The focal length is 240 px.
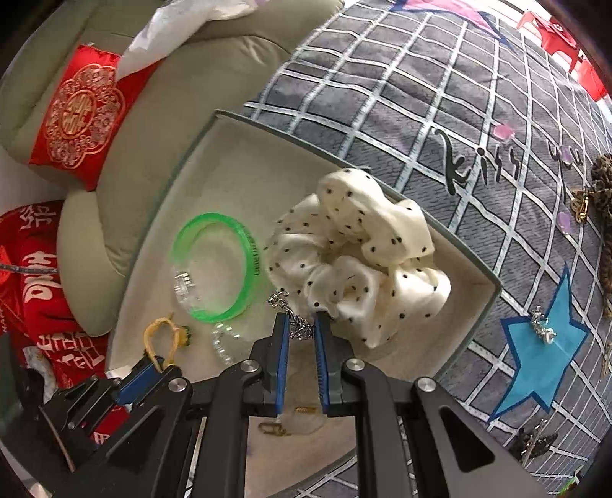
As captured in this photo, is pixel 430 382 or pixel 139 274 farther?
pixel 139 274

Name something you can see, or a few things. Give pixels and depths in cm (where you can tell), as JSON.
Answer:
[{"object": "grey grid blanket", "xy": [421, 96], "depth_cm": 12.7}, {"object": "dark clip", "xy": [534, 441]}, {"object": "leopard-print scrunchie", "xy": [603, 199]}, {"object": "polka-dot scrunchie", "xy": [356, 253], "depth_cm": 10.6}]

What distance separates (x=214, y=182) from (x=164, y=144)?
279 millimetres

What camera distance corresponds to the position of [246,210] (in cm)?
15.6

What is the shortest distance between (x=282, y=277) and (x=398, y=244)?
2.69 inches

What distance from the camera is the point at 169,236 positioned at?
0.560 ft

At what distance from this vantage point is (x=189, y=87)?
30.9 centimetres

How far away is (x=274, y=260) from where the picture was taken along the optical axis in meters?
0.133

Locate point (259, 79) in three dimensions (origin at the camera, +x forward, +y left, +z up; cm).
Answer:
(31.1, 7.0, 31.2)

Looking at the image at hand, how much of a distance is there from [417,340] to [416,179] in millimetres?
99

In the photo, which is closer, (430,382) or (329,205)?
(430,382)

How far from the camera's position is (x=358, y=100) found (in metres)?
0.137

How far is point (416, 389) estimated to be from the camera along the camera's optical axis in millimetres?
63

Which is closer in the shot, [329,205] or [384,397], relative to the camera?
[384,397]

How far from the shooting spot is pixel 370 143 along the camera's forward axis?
0.447 feet

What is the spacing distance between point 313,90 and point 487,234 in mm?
163

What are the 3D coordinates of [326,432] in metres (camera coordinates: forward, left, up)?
(0.138, -0.019, -0.125)

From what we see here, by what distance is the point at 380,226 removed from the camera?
87 millimetres
